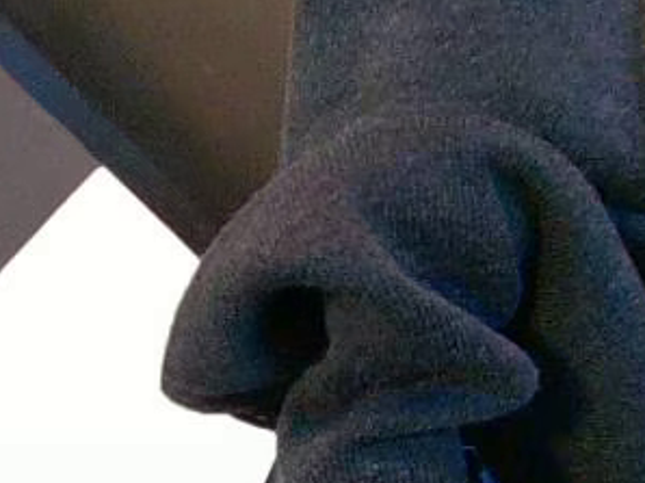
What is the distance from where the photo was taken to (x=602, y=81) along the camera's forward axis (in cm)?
9.6

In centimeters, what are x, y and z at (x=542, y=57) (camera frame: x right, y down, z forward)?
(2.3, -1.9, 9.5)

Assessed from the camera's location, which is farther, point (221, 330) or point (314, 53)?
point (314, 53)

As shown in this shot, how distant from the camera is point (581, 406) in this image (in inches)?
3.33

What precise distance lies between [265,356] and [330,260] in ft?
0.043

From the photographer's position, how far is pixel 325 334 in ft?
0.256

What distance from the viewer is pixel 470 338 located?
0.234ft

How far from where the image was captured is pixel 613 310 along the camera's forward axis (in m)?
0.082

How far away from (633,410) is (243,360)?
0.037m

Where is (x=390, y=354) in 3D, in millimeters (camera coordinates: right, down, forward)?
(5, 9, 71)

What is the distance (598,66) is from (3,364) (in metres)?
0.771

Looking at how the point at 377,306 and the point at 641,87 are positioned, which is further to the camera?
the point at 641,87

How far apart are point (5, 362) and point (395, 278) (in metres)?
0.782

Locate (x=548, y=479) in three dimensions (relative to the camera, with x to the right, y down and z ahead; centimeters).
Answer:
(2.3, 2.4, 8.8)

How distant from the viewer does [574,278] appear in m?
0.082

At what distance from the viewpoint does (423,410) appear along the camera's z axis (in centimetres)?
7.2

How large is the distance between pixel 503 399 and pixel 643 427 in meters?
0.019

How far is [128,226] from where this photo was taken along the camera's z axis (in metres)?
0.843

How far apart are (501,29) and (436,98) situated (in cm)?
1.1

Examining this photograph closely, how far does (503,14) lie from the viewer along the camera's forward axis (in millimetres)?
97
